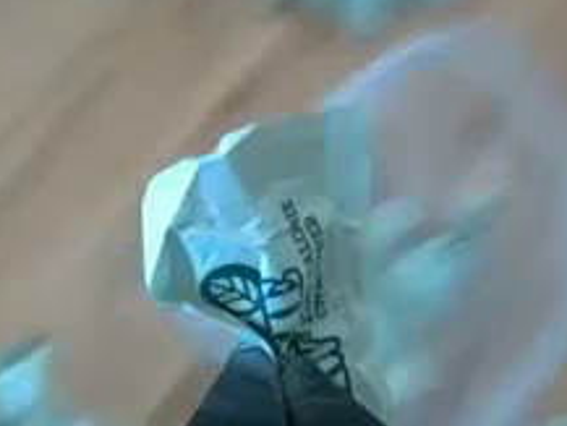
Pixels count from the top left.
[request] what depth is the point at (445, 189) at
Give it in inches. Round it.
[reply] 12 in
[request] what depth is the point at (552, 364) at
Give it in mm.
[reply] 317 mm
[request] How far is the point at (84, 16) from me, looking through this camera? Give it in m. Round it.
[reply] 0.25 m
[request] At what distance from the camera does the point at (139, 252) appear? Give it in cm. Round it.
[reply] 24 cm
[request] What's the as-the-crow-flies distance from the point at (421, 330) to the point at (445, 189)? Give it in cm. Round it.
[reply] 5 cm
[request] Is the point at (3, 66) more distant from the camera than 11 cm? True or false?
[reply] True
